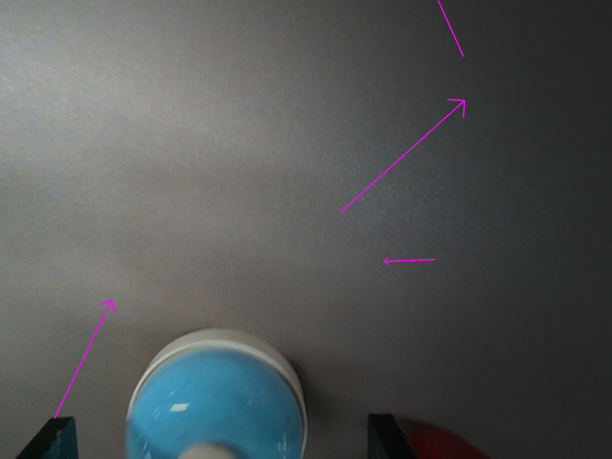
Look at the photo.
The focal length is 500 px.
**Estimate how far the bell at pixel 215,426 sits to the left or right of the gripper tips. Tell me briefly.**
Close to 0.1 cm left.

